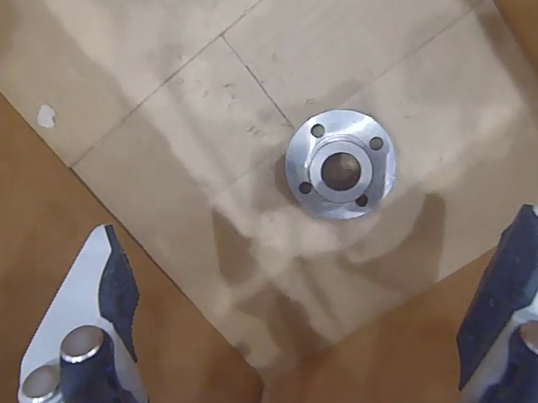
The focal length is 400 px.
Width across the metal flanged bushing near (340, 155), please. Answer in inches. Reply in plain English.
The width across the metal flanged bushing near (340, 155) works out to 2.2 in.
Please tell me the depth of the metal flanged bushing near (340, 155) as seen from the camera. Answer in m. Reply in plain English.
The z-distance from the camera to the metal flanged bushing near (340, 155) is 0.190 m.
